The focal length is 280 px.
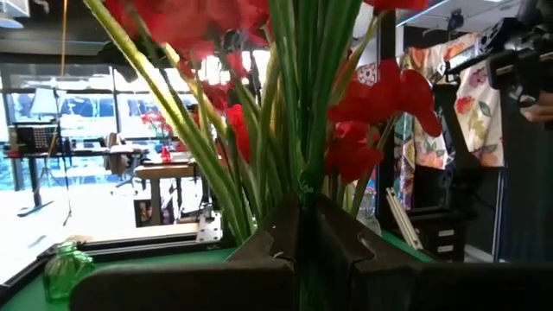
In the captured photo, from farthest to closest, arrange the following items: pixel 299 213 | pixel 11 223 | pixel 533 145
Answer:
pixel 11 223, pixel 533 145, pixel 299 213

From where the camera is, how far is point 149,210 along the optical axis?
7.794ft

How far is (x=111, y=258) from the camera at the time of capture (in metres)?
0.552

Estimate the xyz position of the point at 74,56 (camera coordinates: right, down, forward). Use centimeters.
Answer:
(-294.6, -146.5, 398.5)

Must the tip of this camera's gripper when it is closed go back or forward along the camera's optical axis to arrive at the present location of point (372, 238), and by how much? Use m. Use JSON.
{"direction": "back", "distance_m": 0.040}

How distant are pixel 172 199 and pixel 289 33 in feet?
9.505

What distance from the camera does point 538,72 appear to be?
469 mm

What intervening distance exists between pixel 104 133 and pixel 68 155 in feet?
1.691

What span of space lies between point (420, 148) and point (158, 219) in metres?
2.295

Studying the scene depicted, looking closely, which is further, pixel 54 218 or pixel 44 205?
pixel 44 205

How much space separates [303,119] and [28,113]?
507.1 centimetres

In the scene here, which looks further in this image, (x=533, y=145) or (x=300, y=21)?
(x=533, y=145)

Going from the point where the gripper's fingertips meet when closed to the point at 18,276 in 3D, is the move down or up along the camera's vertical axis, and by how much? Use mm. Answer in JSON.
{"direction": "down", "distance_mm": 182}

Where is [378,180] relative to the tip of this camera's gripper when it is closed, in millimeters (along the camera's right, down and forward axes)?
(229, 34, 569)

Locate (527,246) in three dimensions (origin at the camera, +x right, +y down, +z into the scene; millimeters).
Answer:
(1713, 610, 1912)

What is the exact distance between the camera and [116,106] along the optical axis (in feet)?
13.220

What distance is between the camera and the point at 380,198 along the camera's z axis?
0.682 meters

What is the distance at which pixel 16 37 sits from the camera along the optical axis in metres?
3.786

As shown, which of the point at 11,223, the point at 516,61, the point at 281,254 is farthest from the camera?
the point at 11,223

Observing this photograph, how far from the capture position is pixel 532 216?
6.158ft

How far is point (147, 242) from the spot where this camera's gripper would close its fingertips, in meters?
0.610

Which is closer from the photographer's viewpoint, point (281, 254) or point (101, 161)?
point (281, 254)

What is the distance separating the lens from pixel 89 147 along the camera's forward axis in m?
3.865

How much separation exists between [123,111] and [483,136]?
4323 mm

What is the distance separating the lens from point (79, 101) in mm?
3882

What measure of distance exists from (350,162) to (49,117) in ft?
16.166

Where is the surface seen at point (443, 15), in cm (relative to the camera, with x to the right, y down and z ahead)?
(281.2, -245.0, 473.8)
